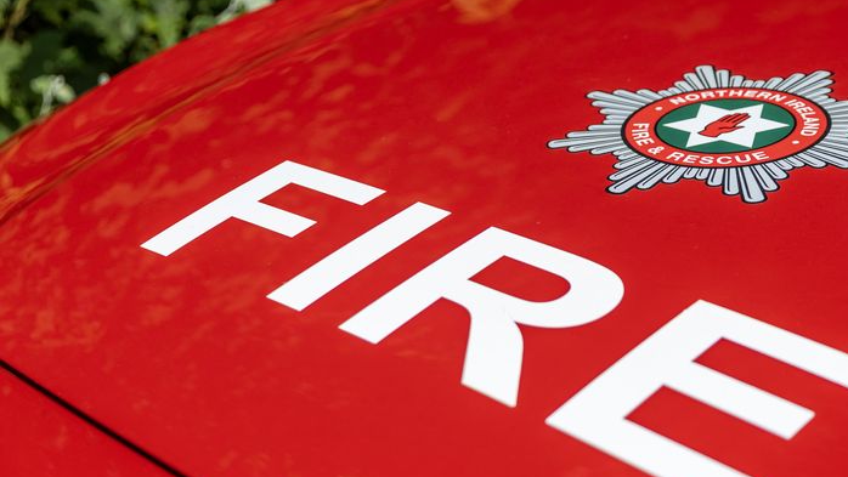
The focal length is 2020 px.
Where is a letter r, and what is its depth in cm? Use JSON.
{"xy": [493, 306], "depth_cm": 138.8}
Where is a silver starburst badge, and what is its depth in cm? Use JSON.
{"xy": [728, 131], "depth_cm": 154.5}
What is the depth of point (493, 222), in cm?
146.8
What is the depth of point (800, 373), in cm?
130.4
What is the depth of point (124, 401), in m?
1.39
